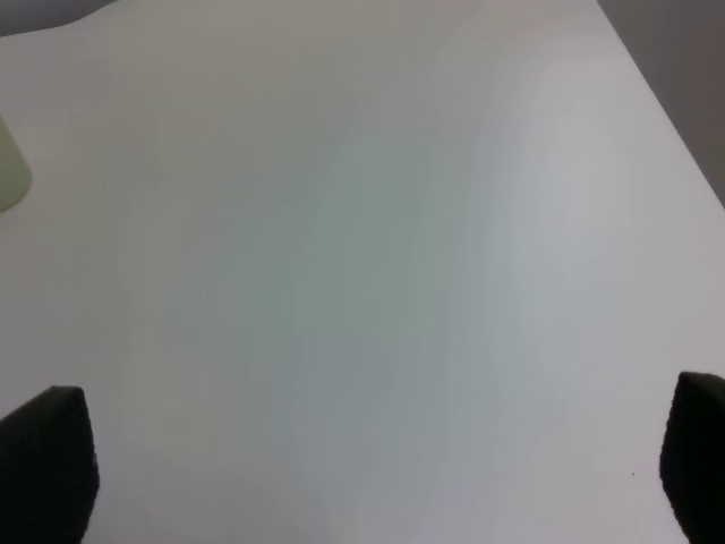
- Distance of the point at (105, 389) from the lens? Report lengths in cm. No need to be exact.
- ~39 cm
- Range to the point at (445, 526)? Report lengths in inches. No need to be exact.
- ~14 in
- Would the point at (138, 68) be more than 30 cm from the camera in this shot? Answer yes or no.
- Yes
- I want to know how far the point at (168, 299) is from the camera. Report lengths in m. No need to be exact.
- ~0.43 m
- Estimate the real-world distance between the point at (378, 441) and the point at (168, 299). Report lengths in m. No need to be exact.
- ~0.16 m
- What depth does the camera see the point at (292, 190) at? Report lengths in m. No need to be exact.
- ~0.49 m
